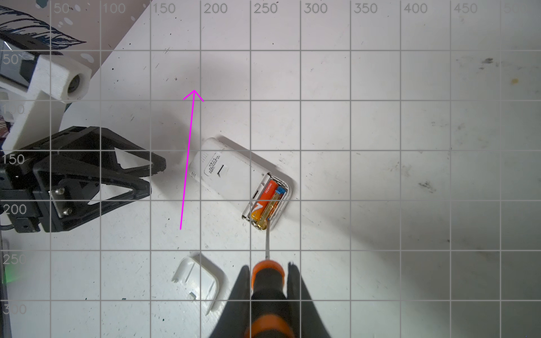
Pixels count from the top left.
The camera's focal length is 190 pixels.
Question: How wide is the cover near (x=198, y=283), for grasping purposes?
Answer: 36 millimetres.

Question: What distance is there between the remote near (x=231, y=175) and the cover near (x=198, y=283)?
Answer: 111 millimetres.

